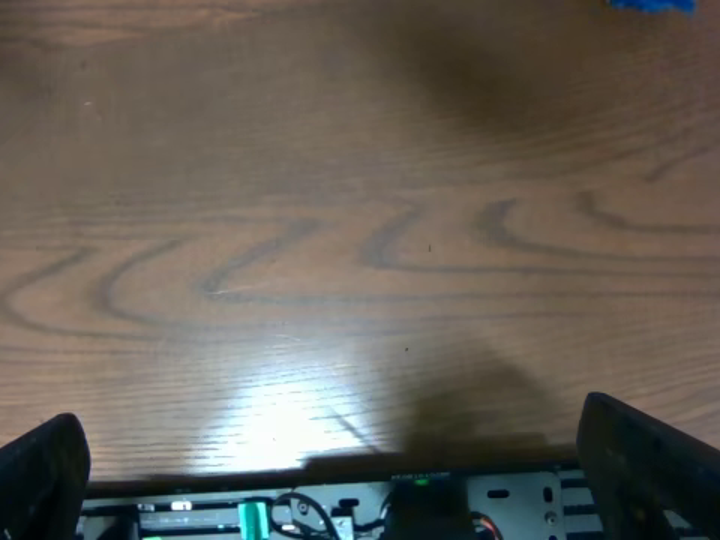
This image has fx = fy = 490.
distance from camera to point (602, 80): 39.3 cm.
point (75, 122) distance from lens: 40.2 cm.
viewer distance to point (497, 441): 39.3 cm.
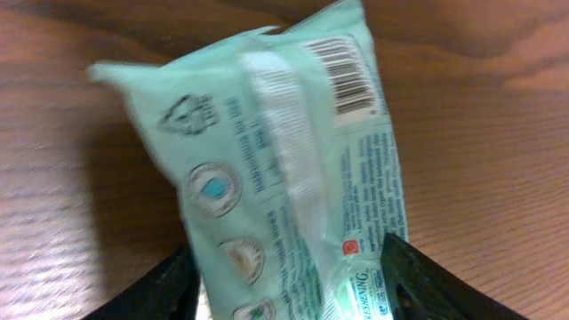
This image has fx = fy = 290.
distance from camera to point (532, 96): 16.0 cm.
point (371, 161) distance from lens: 9.0 cm.
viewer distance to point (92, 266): 8.7 cm.
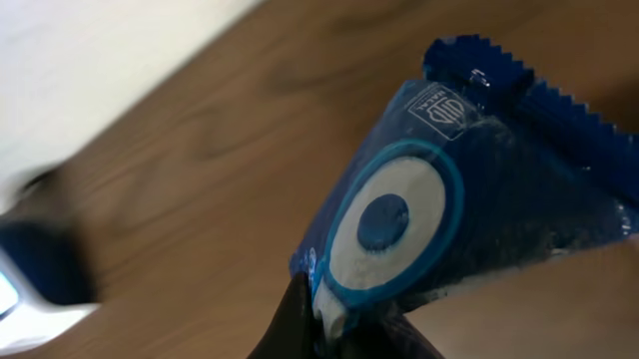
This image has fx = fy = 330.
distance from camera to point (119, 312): 32.0 cm.
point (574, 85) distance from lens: 21.6 cm.
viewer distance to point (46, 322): 29.6 cm.
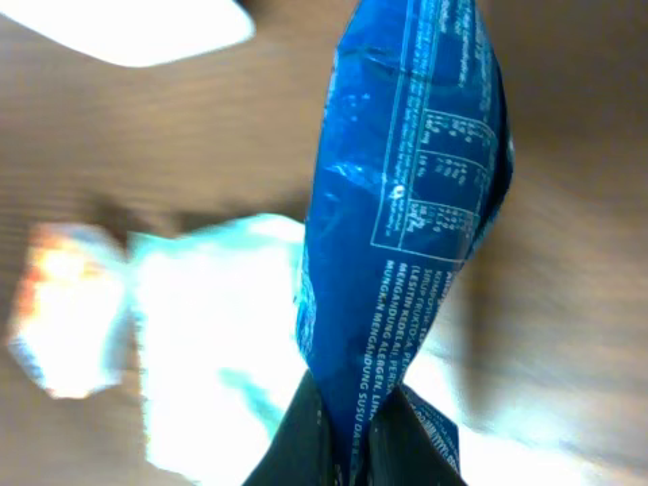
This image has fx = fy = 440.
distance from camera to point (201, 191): 21.0 cm.
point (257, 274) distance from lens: 17.3 cm.
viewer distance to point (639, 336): 13.9 cm.
